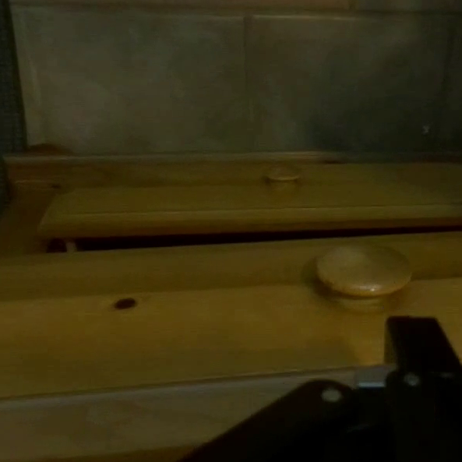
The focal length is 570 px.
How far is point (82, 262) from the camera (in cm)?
29.8
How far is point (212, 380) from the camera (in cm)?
22.2
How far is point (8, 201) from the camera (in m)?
0.774
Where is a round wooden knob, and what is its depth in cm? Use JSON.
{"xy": [362, 271], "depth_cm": 26.1}
